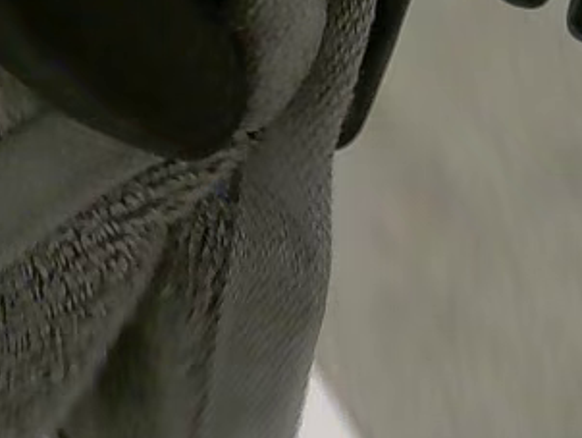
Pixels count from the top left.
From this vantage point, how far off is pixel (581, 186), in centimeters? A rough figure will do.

55 centimeters.

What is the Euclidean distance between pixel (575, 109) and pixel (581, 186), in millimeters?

56 millimeters.

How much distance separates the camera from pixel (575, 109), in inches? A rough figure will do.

21 inches.

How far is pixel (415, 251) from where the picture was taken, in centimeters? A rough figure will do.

60 centimeters.

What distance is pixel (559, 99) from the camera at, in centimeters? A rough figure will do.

55 centimeters.

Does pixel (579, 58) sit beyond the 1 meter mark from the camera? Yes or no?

No.

